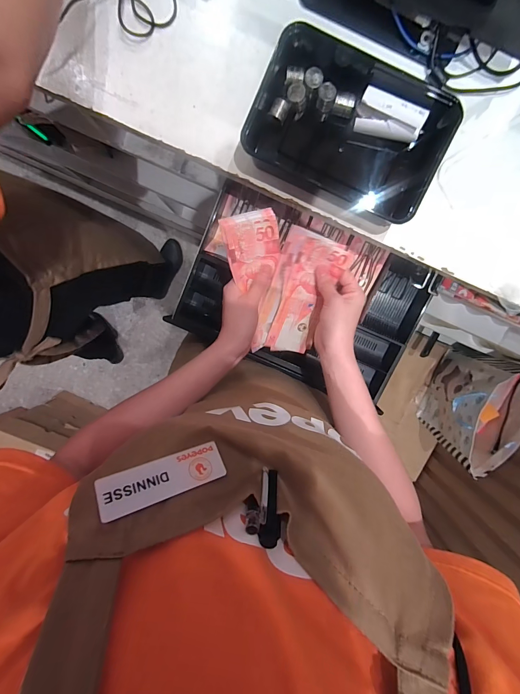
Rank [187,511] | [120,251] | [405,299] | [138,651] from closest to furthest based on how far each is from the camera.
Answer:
[138,651]
[187,511]
[405,299]
[120,251]

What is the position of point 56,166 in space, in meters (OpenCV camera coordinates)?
(-0.697, -0.618, 1.092)

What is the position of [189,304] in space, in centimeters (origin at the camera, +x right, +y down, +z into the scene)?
(-12.4, -7.4, 55.7)

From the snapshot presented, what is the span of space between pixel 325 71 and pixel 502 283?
36.9 cm

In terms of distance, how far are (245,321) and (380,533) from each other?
0.849ft

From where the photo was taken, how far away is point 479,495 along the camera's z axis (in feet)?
3.036

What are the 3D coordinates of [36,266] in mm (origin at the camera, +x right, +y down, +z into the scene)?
(-310, -111, 443)

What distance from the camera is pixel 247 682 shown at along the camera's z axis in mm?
140

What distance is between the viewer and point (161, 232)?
127.2 centimetres

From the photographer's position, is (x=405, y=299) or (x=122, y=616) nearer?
(x=122, y=616)

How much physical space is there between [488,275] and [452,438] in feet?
2.243

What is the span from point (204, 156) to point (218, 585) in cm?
46.9

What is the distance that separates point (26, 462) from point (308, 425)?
24.2cm

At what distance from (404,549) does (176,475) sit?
6.01 inches

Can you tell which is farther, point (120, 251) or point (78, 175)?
point (78, 175)

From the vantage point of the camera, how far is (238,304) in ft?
1.292

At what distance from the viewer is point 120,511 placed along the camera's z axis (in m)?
0.178

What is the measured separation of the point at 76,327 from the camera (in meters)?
0.658

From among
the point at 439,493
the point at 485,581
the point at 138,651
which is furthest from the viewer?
the point at 439,493

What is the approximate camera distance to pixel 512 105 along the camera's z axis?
1.357 feet

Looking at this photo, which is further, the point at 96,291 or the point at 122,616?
the point at 96,291

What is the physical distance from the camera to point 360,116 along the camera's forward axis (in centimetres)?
40.3

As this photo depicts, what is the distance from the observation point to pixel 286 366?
536 mm
